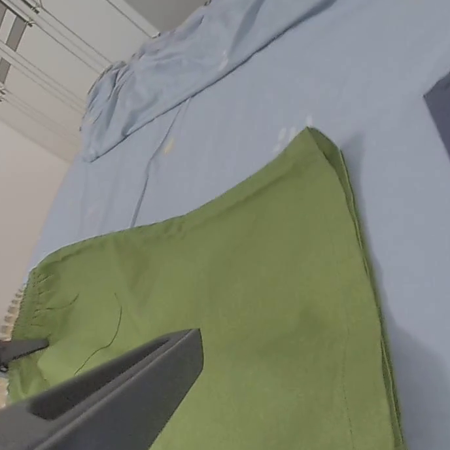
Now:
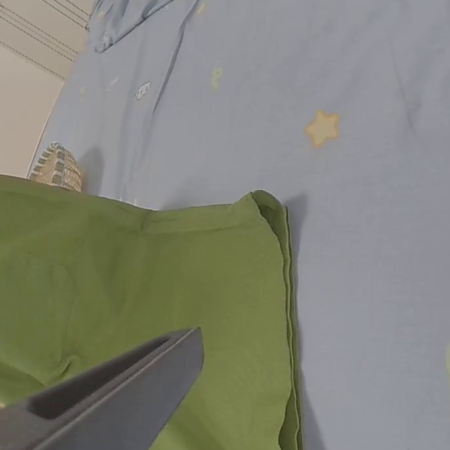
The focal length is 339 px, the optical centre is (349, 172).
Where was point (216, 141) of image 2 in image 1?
hidden
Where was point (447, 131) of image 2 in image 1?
out of view
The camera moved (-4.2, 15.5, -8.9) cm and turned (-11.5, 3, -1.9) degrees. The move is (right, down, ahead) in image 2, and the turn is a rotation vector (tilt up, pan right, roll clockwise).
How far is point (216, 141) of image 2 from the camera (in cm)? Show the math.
Same point in image 1: hidden, so can't triangulate
Depth by eye ≈ 38.2 cm
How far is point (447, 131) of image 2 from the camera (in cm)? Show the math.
Same point in image 1: out of view, so can't triangulate
Depth by eye ≈ 25.0 cm
